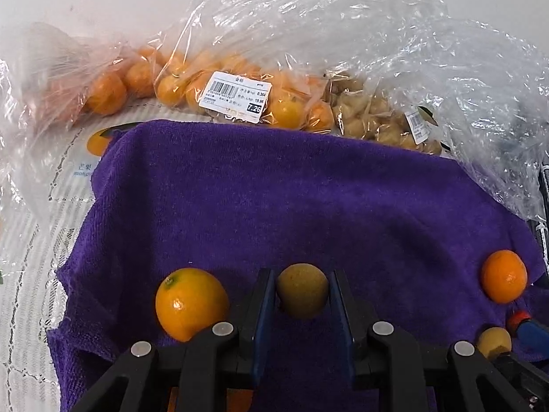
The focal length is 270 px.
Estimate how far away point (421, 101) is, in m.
0.229
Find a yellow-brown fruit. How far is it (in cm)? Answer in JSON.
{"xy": [302, 290], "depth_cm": 11.5}
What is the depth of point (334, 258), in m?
0.162
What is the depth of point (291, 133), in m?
0.176
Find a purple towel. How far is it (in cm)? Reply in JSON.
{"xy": [306, 189], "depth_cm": 18.8}
